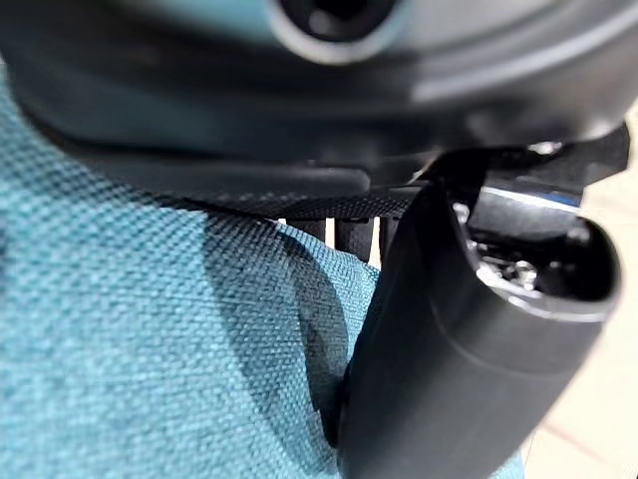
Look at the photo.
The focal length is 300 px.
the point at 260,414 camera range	73 millimeters.
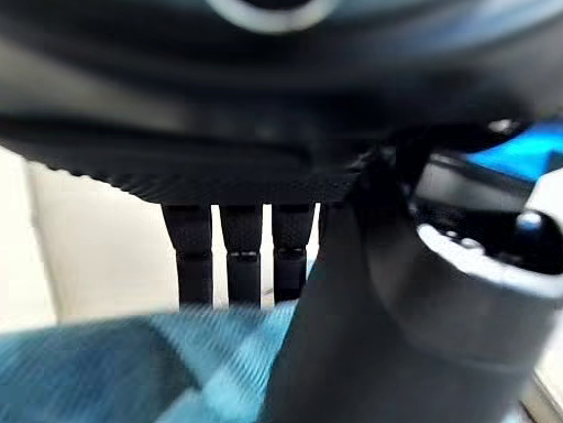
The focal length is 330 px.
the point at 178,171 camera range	71 millimeters.
